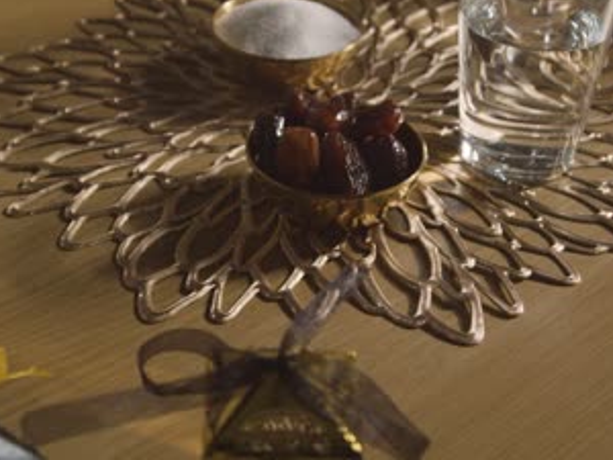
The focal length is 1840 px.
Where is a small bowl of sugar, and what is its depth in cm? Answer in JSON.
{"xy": [289, 35], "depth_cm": 104.3}
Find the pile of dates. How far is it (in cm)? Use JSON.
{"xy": [332, 144], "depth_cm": 90.6}
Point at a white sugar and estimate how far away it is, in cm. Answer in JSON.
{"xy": [287, 27], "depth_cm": 104.7}
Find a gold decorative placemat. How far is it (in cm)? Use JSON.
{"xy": [229, 240], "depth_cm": 92.5}
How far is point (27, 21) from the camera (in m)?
1.130
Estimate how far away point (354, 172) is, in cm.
91.2
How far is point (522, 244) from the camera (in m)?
0.932
